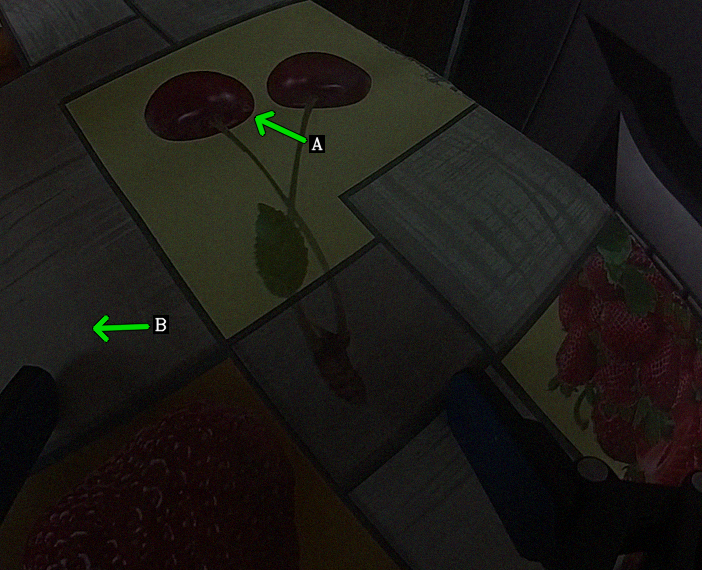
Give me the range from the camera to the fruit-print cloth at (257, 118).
About 15 cm
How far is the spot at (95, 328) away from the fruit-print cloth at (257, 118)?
About 9 cm
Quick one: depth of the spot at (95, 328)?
About 11 cm
